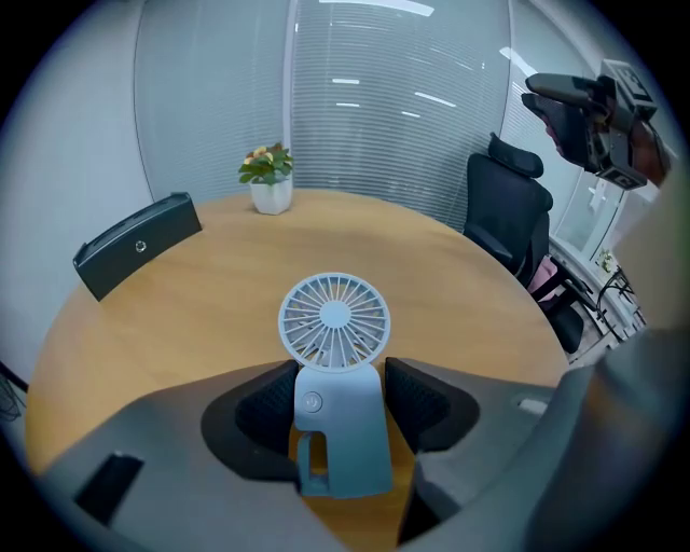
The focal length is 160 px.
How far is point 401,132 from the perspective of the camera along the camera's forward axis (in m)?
0.601

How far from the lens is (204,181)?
698mm

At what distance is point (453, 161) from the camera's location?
66.1 cm

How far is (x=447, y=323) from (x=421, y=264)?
0.100 meters

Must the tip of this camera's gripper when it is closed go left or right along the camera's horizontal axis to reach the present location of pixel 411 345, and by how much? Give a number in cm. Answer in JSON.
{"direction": "right", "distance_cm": 4.9}

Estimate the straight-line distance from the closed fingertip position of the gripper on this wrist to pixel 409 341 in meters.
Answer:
0.052

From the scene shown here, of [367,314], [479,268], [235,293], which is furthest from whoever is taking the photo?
[479,268]

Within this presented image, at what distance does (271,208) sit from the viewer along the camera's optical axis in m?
0.315

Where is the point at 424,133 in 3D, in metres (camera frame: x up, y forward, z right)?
(0.699, 0.591, 0.390)

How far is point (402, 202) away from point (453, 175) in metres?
0.332

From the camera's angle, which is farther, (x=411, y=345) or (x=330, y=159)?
(x=330, y=159)

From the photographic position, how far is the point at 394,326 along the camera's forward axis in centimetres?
14.0

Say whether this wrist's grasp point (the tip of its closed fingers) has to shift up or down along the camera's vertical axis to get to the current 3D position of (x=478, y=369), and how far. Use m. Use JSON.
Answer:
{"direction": "down", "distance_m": 0.034}

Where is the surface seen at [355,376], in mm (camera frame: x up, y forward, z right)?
(-55, 81, 6)

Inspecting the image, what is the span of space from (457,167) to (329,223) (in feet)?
2.932

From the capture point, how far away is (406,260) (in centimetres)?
22.5

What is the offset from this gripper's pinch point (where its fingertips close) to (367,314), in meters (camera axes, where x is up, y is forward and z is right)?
(0.029, -0.006, 0.007)

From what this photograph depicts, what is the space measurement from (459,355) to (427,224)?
0.323 meters

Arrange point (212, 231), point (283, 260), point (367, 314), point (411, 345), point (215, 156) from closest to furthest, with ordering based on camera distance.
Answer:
1. point (367, 314)
2. point (411, 345)
3. point (283, 260)
4. point (212, 231)
5. point (215, 156)

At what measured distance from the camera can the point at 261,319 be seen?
134mm

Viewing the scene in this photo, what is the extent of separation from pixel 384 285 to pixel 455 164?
0.960 m

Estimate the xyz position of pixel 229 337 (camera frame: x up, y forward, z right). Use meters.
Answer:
(-0.052, 0.116, -0.097)

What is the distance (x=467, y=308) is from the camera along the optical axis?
0.160 metres

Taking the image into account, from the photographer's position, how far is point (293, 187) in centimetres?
78.0

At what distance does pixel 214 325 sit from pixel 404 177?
94.7 centimetres

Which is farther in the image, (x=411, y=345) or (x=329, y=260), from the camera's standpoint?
(x=329, y=260)
